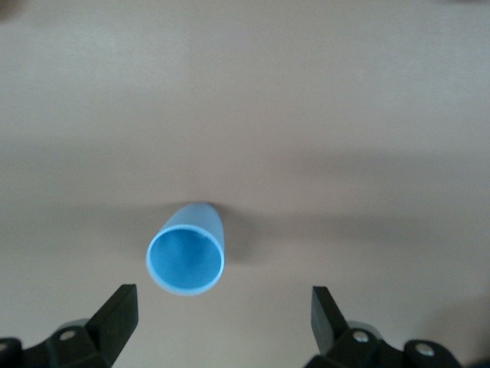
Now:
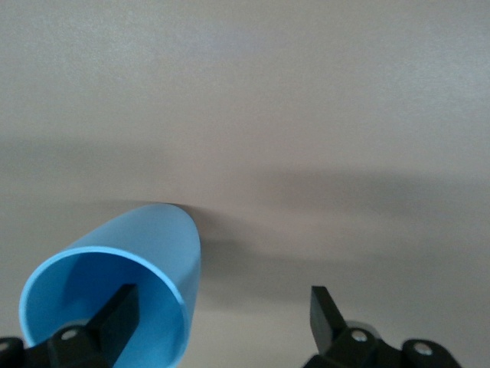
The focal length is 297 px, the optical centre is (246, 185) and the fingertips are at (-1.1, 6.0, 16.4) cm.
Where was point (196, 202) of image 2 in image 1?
[224, 198]
